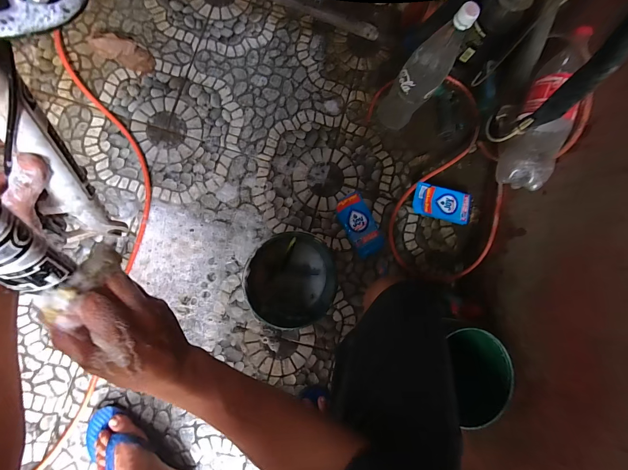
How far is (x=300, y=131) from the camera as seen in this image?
73.9cm

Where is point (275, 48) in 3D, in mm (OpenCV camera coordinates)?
(-99, -483, 750)

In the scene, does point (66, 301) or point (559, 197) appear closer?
point (66, 301)

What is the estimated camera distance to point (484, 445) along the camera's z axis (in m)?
0.552

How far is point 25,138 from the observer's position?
25.2 cm

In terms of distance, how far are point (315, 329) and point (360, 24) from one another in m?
0.775

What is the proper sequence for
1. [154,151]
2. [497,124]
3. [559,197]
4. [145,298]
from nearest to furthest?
[145,298]
[559,197]
[497,124]
[154,151]

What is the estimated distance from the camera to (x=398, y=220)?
0.743 m

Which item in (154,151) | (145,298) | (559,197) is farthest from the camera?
(154,151)

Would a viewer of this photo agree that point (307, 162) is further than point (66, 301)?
Yes

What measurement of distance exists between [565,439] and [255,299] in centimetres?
54.6

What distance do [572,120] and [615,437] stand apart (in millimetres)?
501

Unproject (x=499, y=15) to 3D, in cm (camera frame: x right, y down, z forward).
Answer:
(40.9, -48.3, 63.7)

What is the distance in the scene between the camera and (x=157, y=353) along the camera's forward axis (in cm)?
27.5

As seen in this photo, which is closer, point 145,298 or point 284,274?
point 145,298

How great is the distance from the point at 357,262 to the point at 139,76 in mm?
695

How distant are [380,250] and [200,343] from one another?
47.4cm

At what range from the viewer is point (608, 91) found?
0.497 metres

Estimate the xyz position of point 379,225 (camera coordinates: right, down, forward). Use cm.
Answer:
(16.4, -2.3, 73.1)

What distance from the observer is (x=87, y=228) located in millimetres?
387

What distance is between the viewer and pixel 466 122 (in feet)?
2.595

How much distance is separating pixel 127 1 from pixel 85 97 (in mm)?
266

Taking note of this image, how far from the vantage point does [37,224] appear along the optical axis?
29.6 cm
